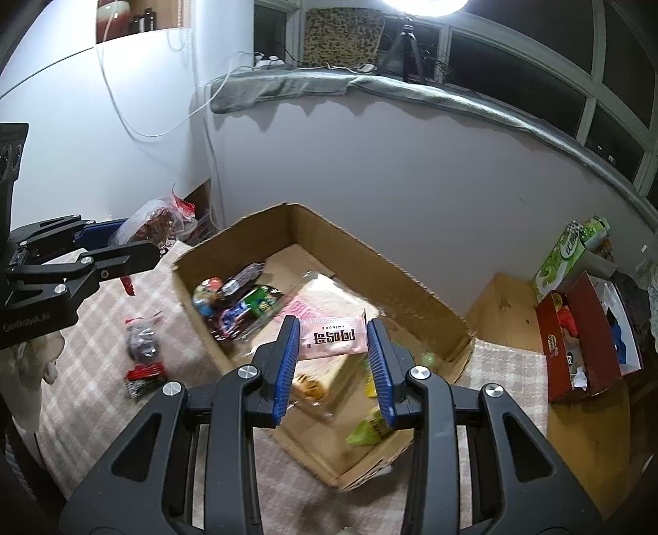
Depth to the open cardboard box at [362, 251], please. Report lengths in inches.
approx. 10.0 inches
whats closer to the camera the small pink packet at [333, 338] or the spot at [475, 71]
the small pink packet at [333, 338]
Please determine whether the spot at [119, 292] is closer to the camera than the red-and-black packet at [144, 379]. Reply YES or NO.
NO
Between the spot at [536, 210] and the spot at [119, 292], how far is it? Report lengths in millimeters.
approx. 874 millimeters
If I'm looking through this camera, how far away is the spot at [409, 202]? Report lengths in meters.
approx. 0.605 meters
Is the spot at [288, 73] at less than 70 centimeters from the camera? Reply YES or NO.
YES
